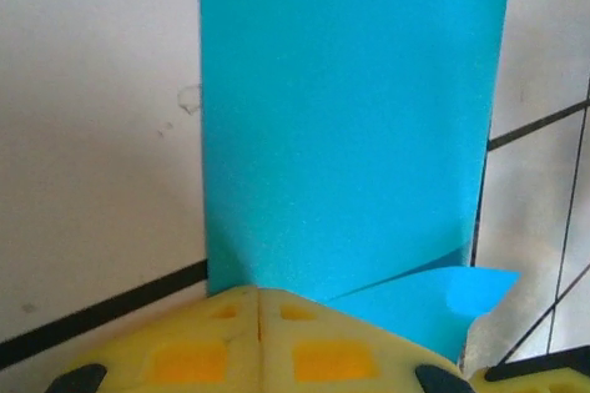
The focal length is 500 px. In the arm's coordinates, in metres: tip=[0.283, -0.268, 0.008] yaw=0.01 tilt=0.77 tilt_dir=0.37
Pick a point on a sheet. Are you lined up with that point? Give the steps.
Sheet: at (347, 81)
Spot straight below the gripper: (246, 308)
Gap right in the image: about 0.026 m
Gap up in the image: about 0.042 m
Image right, in the arm's axes = (cos(yaw), sin(yaw)) = (cos(0.01), sin(0.01)) = (1.000, 0.010)
Image up, in the arm's axes = (-sin(yaw), cos(yaw)) = (-0.010, 1.000)
Move = gap right * image right + gap up * image up = 0.026 * (1.000, 0.010) + 0.042 * (-0.010, 1.000) = (0.026, 0.042) m
New position = tip + move = (0.283, -0.268) + (0.026, 0.042) = (0.309, -0.226) m
Distance to move = sqrt(0.026^2 + 0.042^2) = 0.049 m
Lined up (within 0.02 m)? 0.049 >= 0.02, so no
